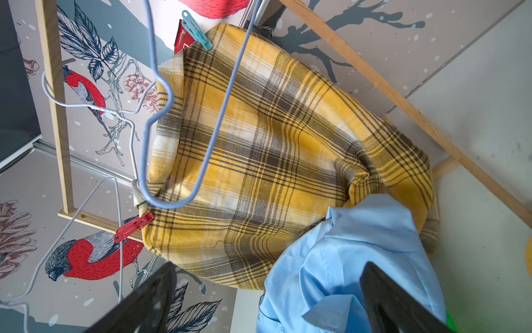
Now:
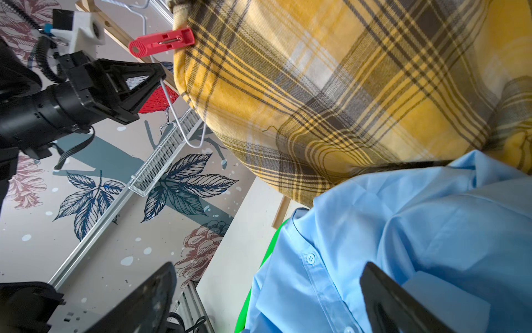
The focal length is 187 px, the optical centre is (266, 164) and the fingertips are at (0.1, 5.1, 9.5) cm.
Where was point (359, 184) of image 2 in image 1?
[288, 254]
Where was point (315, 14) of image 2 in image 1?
[217, 179]
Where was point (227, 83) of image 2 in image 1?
[179, 230]
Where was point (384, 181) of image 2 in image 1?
[300, 244]
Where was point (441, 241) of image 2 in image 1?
[328, 270]
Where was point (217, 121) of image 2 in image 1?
[177, 256]
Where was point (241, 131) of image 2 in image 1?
[196, 255]
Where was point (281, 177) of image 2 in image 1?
[236, 275]
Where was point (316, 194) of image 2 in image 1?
[266, 276]
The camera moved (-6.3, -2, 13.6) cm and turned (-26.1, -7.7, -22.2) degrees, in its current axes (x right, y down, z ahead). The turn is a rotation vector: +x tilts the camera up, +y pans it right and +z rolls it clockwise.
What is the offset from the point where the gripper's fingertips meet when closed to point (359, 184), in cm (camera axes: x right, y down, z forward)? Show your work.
In image 1: (288, 254)
Lens distortion: small
Without the rotation = (288, 254) rotated by (26.1, 7.7, 22.2) degrees = (293, 171)
Shift in x = 293 − 359 = -66 px
Pixels from centre = 293 − 266 = 27 px
Depth = (focal length × move right − pixels from centre × move ahead) ÷ shift = (187 × (-6.3) − 27 × 13.6) ÷ (-66) = (-1178.1 − 367.2) ÷ (-66) = -1545.3 ÷ (-66) = 23.4 cm
Right of the camera ≈ 11.7 cm
Down from the camera ≈ 2.3 cm
Offset = (right, down, depth) − fingertips = (11.7, 2.3, 23.4) − (0.1, 5.1, 9.5) = (11.6, -2.8, 13.9) cm
If I closed now, would that point be between the fingertips? no
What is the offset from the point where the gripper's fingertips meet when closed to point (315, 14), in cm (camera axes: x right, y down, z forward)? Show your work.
In image 1: (217, 179)
Lens distortion: small, but non-square pixels can throw off triangulation
Depth by eye ≈ 16.8 cm
Right of the camera ≈ 4.4 cm
Down from the camera ≈ -12.6 cm
Offset = (right, down, depth) − fingertips = (4.4, -12.6, 16.8) − (0.1, 5.1, 9.5) = (4.3, -17.7, 7.3) cm
If I closed now, would that point be between the fingertips? no
